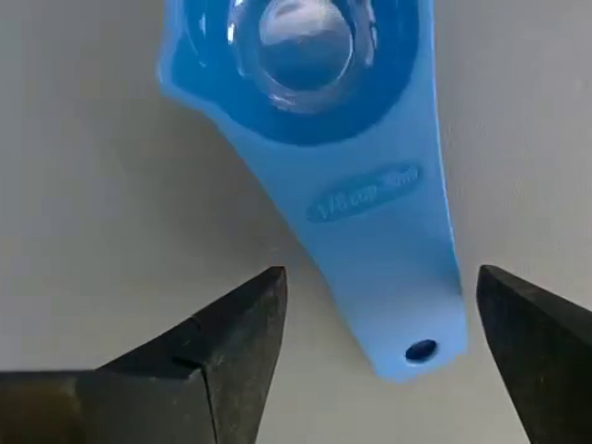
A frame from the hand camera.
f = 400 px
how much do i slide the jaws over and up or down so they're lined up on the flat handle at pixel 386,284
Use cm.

0.3 centimetres to the left, 0.4 centimetres up

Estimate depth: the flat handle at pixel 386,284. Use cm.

10.5 centimetres

